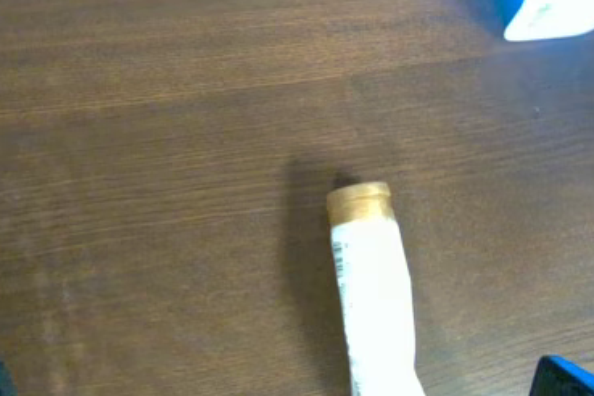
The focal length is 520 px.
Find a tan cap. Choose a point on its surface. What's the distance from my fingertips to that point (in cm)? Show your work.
Where the fingertips would meet: at (272, 389), depth: about 9.5 cm
Tan cap: at (359, 202), depth: about 38.2 cm
Ahead = object depth - fingertip depth = 38.2 - 9.5 = 28.7 cm
Right of the fingertips: about 6.0 cm
Down from the fingertips: about -3.5 cm
Straight-line distance = sqrt(ahead^2 + right^2 + down^2) = sqrt(28.7^2 + 6.0^2 + (-3.5)^2) = 29.5 cm
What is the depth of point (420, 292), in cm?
41.6
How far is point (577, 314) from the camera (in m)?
0.422
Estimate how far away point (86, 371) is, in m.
0.389
